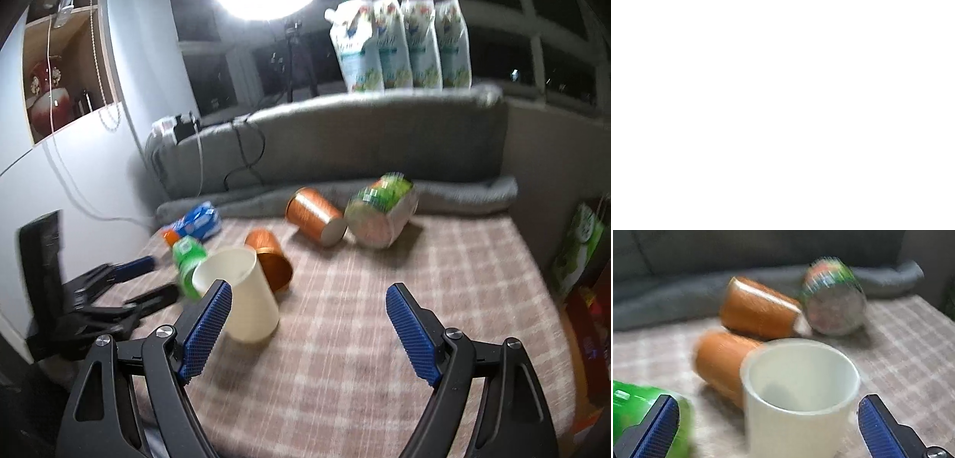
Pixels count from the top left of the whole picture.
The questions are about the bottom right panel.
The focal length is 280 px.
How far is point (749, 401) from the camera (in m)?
0.16
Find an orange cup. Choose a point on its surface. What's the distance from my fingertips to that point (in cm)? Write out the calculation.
Where the fingertips would meet: pixel (769, 396), depth ~ 13.1 cm
Orange cup: pixel (721, 366), depth ~ 24.2 cm
Forward = object depth - fingertip depth = 24.2 - 13.1 = 11.1 cm
Right of the fingertips ~ -4.2 cm
Down from the fingertips ~ 0.3 cm
Straight-line distance = sqrt(forward**2 + right**2 + down**2) = sqrt(11.1**2 + (-4.2)**2 + 0.3**2) = 11.9 cm
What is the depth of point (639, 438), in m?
0.08
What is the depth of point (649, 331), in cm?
34.8
